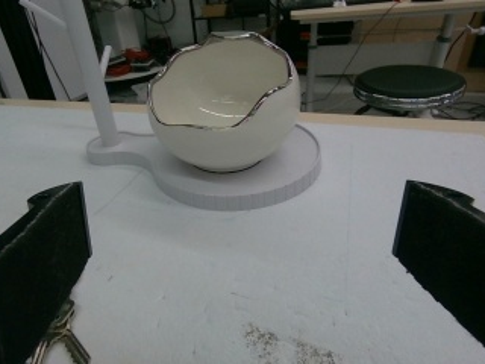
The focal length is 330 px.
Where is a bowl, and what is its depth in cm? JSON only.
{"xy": [226, 106], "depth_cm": 34.4}
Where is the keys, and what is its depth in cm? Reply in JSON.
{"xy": [59, 337], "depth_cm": 18.8}
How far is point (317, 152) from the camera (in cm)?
32.0
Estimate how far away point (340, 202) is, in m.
0.271
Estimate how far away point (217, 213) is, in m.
0.276
